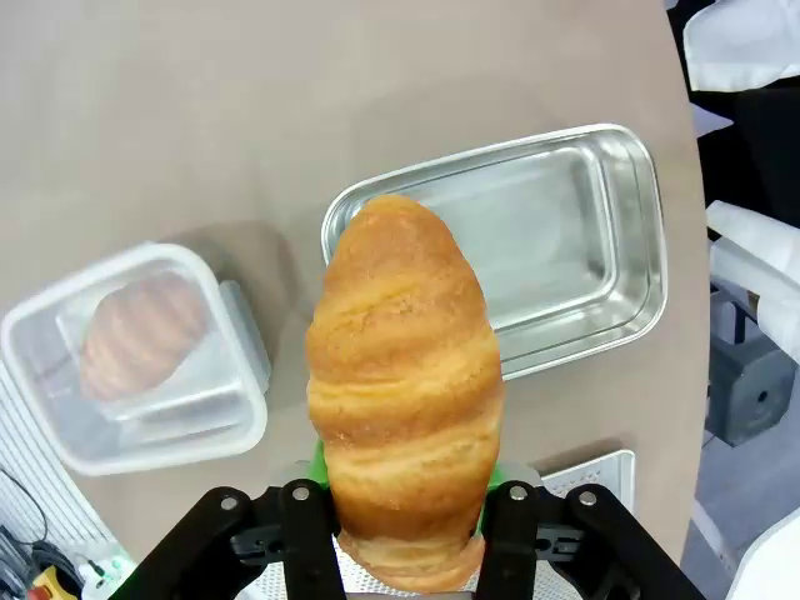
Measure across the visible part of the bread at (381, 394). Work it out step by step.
Actual size ≈ 4.7 cm
Edge pixels: (307, 396), (502, 391)
Size in pixels = sqrt((502 - 307)^2 + (396 - 391)^2) = 195 px
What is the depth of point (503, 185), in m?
0.268
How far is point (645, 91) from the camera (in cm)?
25.0
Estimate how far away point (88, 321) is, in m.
0.281
